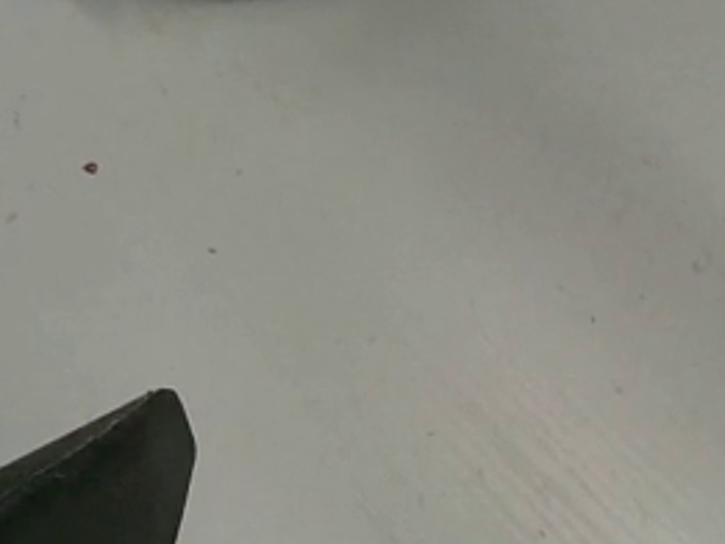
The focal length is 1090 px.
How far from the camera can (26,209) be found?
361 mm

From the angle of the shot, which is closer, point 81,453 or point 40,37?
point 81,453

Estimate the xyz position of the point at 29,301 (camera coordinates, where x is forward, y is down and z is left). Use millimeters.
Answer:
(353, 9, 101)

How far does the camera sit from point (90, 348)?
1.136 ft

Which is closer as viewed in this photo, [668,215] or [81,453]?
[81,453]

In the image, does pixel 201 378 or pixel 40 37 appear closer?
pixel 201 378

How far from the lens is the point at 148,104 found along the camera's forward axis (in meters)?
0.368

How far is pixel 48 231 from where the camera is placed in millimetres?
359

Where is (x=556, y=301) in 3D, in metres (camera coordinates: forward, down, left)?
(0.337, 0.009, -0.061)

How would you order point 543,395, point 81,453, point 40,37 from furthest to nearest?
point 40,37 → point 543,395 → point 81,453

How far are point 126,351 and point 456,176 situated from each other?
116 millimetres

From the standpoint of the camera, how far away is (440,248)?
0.345m

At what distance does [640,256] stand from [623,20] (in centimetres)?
8.4

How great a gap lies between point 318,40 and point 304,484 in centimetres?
14.6

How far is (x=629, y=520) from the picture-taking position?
1.037 feet

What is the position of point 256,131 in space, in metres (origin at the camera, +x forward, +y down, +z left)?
(0.362, -0.045, 0.033)

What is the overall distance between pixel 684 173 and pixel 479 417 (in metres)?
0.105

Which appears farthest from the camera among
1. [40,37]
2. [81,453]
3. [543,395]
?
[40,37]

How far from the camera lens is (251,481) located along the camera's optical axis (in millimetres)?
330

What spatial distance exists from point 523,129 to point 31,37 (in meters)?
0.165

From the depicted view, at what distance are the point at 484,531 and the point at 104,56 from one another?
19.8 centimetres

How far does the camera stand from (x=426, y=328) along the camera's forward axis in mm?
338

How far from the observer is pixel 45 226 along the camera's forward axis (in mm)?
359
